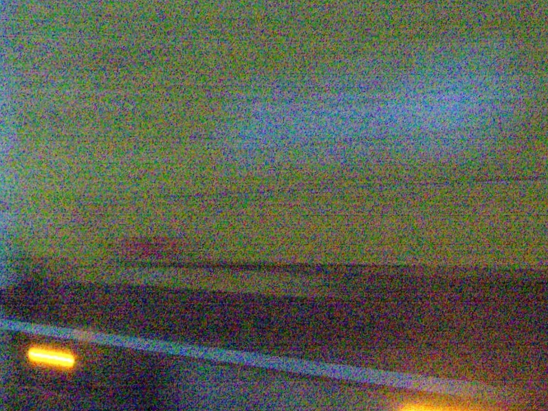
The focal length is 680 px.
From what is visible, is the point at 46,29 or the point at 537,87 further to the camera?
the point at 46,29

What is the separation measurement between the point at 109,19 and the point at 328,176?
1.70 meters

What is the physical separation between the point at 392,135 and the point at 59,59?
2.30 m

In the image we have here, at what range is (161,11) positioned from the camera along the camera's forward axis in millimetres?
3406

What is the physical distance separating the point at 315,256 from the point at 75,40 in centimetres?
200

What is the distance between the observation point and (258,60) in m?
2.94

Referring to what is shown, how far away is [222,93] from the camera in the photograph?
3077 millimetres

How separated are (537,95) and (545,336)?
1.22 m

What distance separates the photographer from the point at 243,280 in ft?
9.99

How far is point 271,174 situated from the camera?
2861mm

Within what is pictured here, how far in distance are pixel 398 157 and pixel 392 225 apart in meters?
0.24

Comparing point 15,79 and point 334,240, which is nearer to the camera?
point 334,240

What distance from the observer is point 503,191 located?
2.13m

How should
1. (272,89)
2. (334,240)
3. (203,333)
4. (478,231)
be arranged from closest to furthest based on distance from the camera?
(478,231) < (334,240) < (272,89) < (203,333)

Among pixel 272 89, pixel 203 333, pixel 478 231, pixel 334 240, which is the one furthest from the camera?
pixel 203 333

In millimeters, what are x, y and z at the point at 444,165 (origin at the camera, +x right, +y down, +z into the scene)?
(570, -131, 2217)

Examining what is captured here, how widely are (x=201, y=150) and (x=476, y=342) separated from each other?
1.52 m

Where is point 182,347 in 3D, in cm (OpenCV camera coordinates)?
(-40, 62, 322)

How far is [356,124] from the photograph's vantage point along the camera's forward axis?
8.44ft

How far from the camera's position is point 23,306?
4843mm

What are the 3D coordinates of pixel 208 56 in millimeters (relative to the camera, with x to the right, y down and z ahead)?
(-269, -632, 3146)

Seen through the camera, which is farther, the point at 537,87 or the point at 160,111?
the point at 160,111

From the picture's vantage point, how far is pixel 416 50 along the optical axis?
2.38 metres
